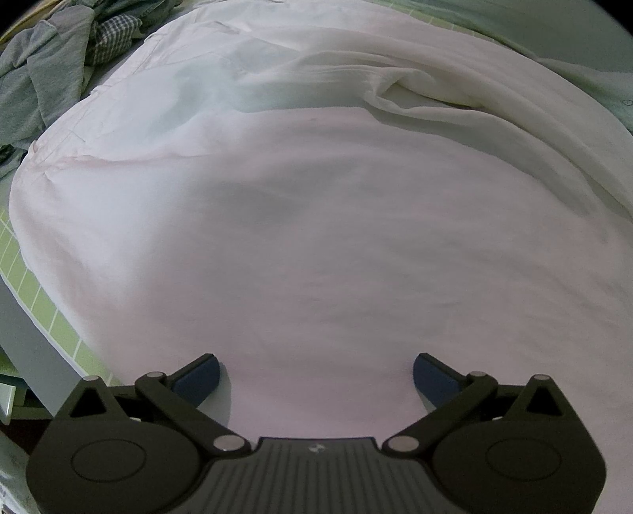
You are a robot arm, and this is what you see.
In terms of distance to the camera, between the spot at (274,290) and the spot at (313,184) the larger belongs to the spot at (313,184).
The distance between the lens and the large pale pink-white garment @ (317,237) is 18 cm.
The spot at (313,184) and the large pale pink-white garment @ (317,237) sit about 4 cm from each other.
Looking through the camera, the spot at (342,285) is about 17 cm away.
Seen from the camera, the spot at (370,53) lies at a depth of 19 cm.
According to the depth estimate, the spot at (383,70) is 19 cm from the camera.
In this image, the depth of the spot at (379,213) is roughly 18 cm.
